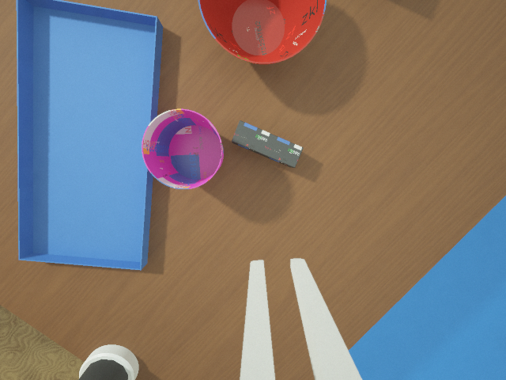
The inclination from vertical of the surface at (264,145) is 90°.
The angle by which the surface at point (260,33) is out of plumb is 90°.
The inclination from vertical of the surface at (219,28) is 31°.
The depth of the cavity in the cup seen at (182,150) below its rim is 8.3 cm.
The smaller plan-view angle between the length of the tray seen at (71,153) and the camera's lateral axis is 83°.
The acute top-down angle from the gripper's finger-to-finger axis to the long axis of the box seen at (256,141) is 25°.
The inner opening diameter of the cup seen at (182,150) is 9.2 cm.
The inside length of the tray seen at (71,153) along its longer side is 36.4 cm.
